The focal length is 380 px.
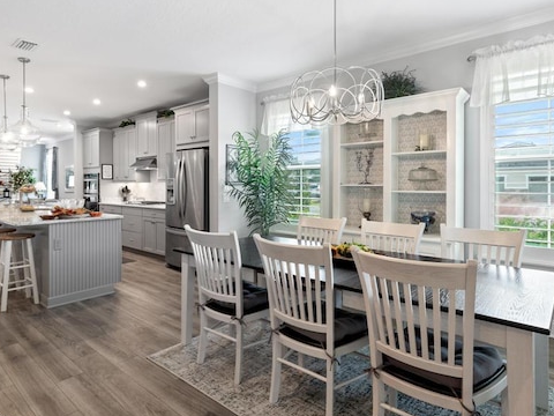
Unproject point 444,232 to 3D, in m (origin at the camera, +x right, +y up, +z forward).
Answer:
(1.22, -0.18, 2.88)

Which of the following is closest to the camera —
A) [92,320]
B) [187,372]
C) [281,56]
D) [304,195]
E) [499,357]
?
[499,357]

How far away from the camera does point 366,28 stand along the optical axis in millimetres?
3479

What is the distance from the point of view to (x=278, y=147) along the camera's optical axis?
4.96 m

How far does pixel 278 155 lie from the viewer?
494cm

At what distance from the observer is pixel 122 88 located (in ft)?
17.3

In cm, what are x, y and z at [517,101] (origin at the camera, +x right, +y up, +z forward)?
(206, 92, 339)

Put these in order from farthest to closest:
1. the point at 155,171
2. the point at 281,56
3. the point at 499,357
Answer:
the point at 155,171, the point at 281,56, the point at 499,357

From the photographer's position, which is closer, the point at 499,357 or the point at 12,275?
the point at 499,357

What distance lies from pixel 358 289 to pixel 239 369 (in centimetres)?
103

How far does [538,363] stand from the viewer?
89.7 inches

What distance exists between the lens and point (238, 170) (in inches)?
190

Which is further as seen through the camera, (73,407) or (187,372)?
(187,372)

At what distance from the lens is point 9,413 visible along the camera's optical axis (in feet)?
6.63

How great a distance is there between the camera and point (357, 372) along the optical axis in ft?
8.74

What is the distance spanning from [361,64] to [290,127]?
1113mm

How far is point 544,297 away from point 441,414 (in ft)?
2.83

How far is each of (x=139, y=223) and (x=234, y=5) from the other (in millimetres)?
4715

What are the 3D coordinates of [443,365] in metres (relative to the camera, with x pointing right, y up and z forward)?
(0.65, -0.62, 1.57)

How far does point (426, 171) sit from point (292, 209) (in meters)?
1.75

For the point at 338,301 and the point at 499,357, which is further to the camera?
the point at 338,301

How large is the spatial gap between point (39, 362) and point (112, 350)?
487 millimetres

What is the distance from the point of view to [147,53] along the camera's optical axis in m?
3.94
